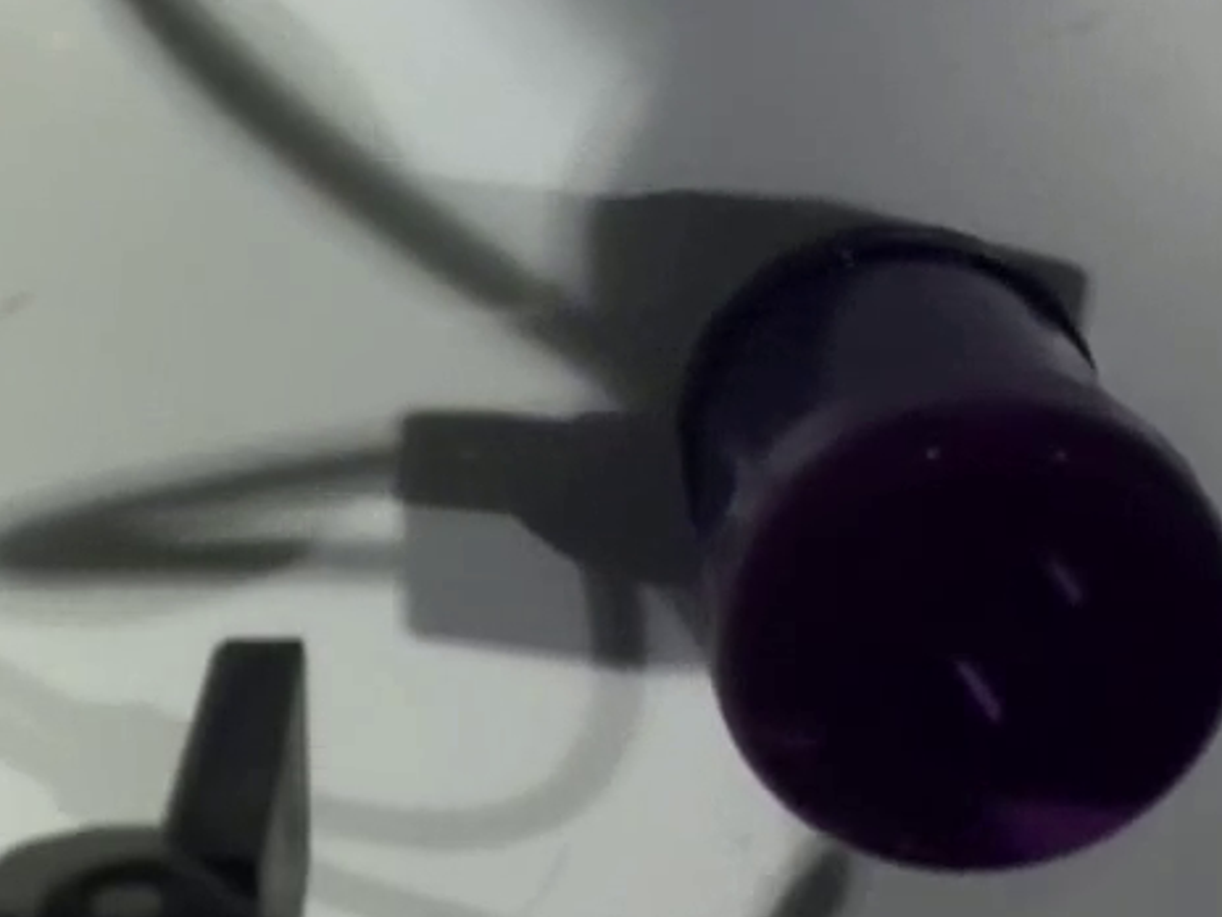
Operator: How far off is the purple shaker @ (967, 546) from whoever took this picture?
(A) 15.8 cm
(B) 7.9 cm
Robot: A
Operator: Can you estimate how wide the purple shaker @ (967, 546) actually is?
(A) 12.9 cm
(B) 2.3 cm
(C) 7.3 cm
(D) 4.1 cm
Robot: D
